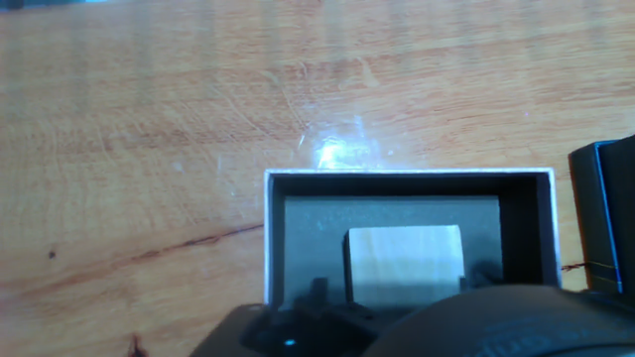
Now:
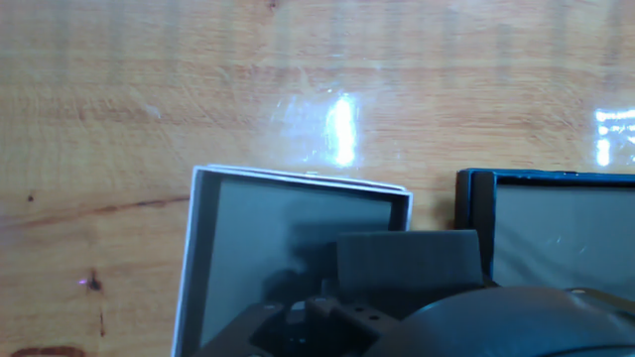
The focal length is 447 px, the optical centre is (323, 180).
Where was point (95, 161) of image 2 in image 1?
[129, 198]
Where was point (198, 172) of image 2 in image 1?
[270, 177]
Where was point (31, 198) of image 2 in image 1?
[52, 254]
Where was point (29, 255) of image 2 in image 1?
[53, 326]
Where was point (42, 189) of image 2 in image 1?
[65, 242]
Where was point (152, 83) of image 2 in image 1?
[189, 99]
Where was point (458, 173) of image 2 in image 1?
[571, 155]
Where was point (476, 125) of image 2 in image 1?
[580, 97]
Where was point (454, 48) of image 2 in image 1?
[536, 13]
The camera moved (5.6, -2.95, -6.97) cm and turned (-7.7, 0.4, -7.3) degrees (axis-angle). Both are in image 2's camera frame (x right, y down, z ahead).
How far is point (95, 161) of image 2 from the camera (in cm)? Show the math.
Match in image 1: (129, 198)
Lens distortion: small
Without the rotation = (129, 198) rotated by (7.7, -0.4, 7.3) degrees = (127, 113)
Shift in y = 113 − 161 = -48 px
Pixels from centre = 113 − 180 = -67 px
Depth = (focal length × move down − pixels from centre × move ahead) / shift = (447 × (-2.95) − (-67) × (-6.97)) / (-48) = (-1318.65 − 466.99) / (-48) = -1785.64 / (-48) = 37.2 cm
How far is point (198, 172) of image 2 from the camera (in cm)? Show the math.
Match in image 1: (270, 177)
Lens distortion: small
Without the rotation = (270, 177) rotated by (7.7, -0.4, 7.3) degrees = (271, 110)
Shift in x = 271 − 198 = 73 px
Pixels from centre = 271 − 323 = -52 px
Depth = (focal length × move right − pixels from centre × move ahead) / shift = (447 × 5.6 − (-52) × (-6.97)) / 73 = (2503.2 − 362.44) / 73 = 2140.76 / 73 = 29.3 cm
